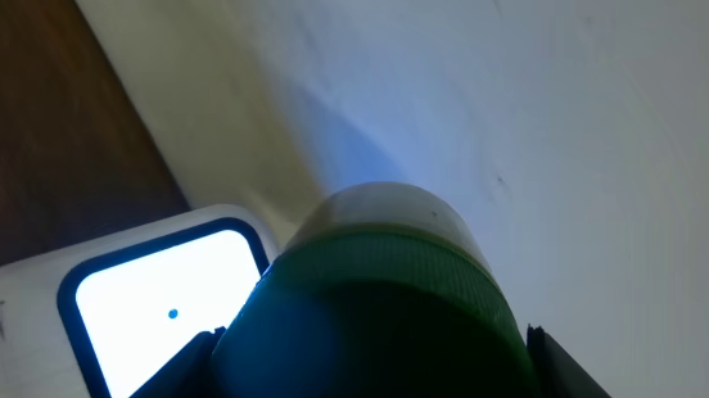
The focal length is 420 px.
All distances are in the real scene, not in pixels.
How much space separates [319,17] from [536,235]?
13.7 cm

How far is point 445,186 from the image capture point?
188mm

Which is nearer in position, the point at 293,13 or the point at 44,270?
the point at 44,270

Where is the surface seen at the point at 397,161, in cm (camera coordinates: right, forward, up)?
(2.0, 19.6, 1.8)

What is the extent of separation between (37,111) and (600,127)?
11.12 inches

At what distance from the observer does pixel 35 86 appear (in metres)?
0.240

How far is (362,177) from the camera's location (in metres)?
0.210

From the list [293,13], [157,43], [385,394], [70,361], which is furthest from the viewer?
[157,43]

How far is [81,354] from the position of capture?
16.3 centimetres

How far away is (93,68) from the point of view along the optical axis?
0.268 metres

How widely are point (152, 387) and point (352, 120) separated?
0.504 feet

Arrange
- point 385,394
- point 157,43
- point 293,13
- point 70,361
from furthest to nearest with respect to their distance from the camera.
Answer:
point 157,43, point 293,13, point 70,361, point 385,394

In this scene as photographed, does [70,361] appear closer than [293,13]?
Yes

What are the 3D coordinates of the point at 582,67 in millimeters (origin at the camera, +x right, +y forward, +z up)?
(81, 146, 47)

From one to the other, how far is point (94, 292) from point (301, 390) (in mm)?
139

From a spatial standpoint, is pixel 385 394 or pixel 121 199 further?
pixel 121 199

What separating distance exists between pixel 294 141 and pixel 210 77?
65 millimetres

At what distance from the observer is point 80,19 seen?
27.1cm

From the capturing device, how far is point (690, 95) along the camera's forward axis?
0.437ft

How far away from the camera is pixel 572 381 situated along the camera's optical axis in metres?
0.069

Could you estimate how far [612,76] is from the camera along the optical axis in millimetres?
142

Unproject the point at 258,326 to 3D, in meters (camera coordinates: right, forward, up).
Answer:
(-0.016, 0.070, -0.022)

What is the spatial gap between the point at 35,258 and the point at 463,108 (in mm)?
181
